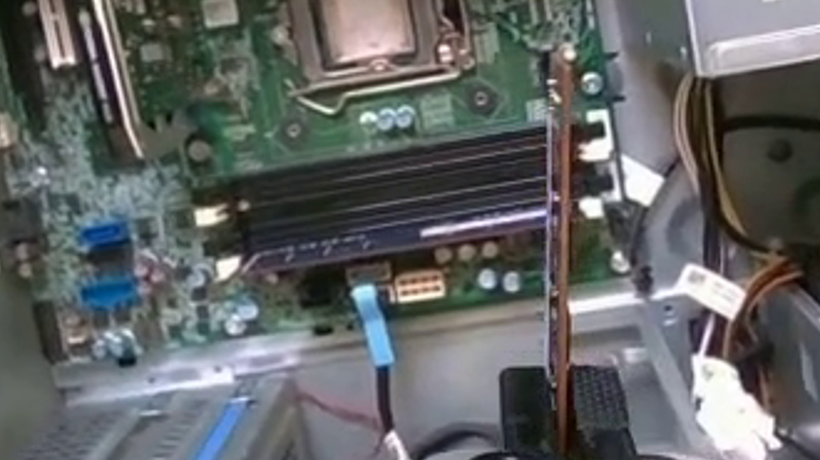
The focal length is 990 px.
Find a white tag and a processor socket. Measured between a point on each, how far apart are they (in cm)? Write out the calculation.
White tag: pixel (716, 292), depth ~ 36.5 cm
Processor socket: pixel (373, 23), depth ~ 37.8 cm
Gap in the image plane ~ 16.4 cm
Depth gap = 37.8 - 36.5 = 1.3 cm
Straight-line distance = sqrt(gap in the image plane**2 + depth gap**2) = sqrt(16.4**2 + 1.3**2) = 16.5 cm
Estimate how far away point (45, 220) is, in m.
0.395
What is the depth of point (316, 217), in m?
0.385
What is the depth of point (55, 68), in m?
0.386
